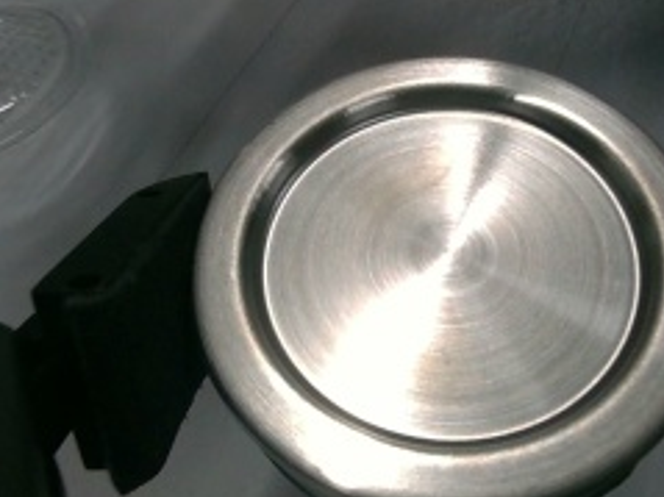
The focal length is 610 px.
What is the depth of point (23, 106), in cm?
18.2
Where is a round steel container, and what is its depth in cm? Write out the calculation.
Location: (454, 290)
Opposite edges: (281, 119), (628, 467)
Apparent size = √((628 - 281)² + (467 - 119)²) = 491 px
Physical size ≈ 6.8 cm
Depth = focal length × physical size / apparent size = 610 × 6.8 / 491 = 8.4 cm
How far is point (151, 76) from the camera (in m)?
0.190
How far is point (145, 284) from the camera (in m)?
0.077
